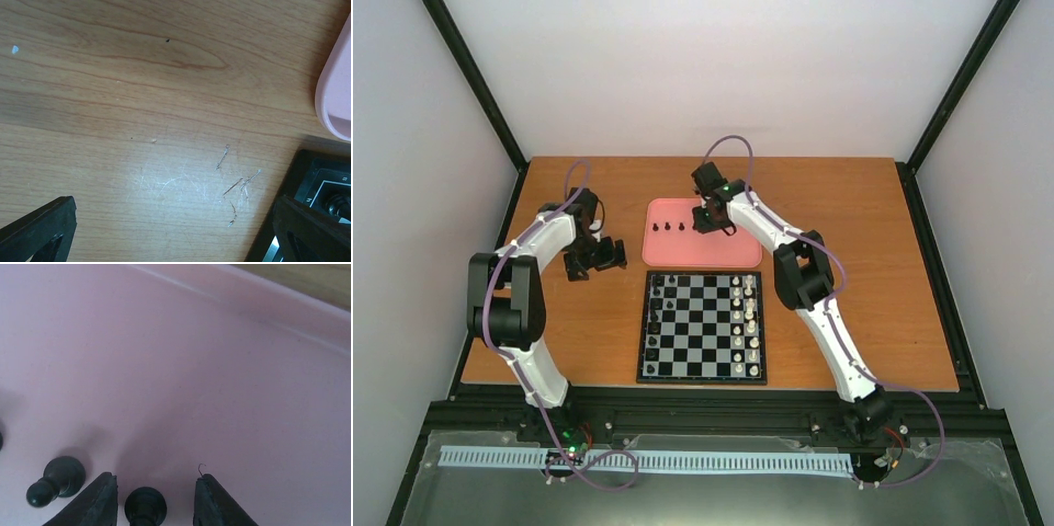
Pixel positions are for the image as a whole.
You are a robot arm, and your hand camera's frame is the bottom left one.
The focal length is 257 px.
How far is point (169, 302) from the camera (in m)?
0.10
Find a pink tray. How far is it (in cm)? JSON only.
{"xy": [220, 365], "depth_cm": 9.7}
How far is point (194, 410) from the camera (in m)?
0.10
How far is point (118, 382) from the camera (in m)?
0.10
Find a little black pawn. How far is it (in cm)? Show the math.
Position in the image: (145, 510)
Opposite edges: (126, 516), (165, 516)
Span in the image = 165 - 126 = 39 px
True span ≈ 1.4 cm
Depth = focal length · true span / span in the image = 257 · 1.4 / 39 = 9.2 cm
